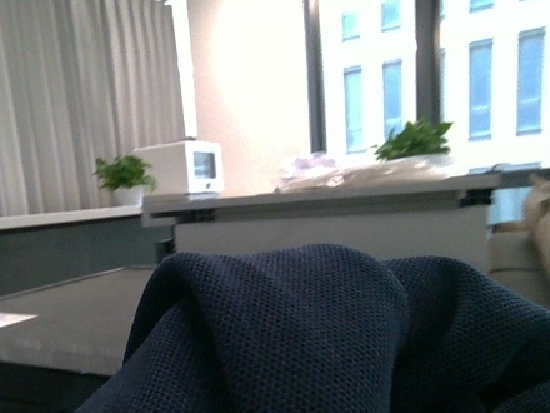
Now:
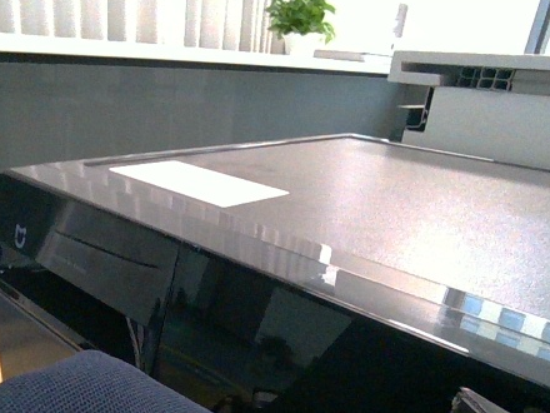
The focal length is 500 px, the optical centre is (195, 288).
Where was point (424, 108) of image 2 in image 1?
[172, 240]
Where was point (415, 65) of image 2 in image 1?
[158, 213]
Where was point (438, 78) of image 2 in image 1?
[174, 219]
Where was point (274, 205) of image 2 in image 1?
[21, 324]
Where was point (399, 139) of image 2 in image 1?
hidden
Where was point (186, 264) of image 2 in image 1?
out of view
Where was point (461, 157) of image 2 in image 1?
hidden
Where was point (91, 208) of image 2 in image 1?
out of view
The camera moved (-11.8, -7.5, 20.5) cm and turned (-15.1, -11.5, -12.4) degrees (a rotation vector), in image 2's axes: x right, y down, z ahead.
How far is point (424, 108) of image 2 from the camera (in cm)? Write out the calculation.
Same point in image 1: (172, 240)
Lens distortion: small
Corrected for the turn = (172, 240) rotated by (15.1, 11.5, 12.4) degrees = (301, 106)
Shift in x = 301 − 424 = -123 px
Pixels from centre = 301 − 195 = 106 px
Depth = (focal length × move right − pixels from centre × move ahead) / shift = (500 × (-11.8) − 106 × 20.5) / (-123) = (-5900 − 2173) / (-123) = -8073 / (-123) = 65.6 cm
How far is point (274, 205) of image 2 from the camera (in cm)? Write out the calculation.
Same point in image 1: (21, 324)
Lens distortion: small
Corrected for the turn = (21, 324) rotated by (15.1, 11.5, 12.4) degrees = (135, 166)
Shift in x = 135 − 274 = -139 px
Pixels from centre = 135 − 195 = -60 px
Depth = (focal length × move right − pixels from centre × move ahead) / shift = (500 × (-11.8) − (-60) × 20.5) / (-139) = (-5900 − (-1230)) / (-139) = -4670 / (-139) = 33.6 cm
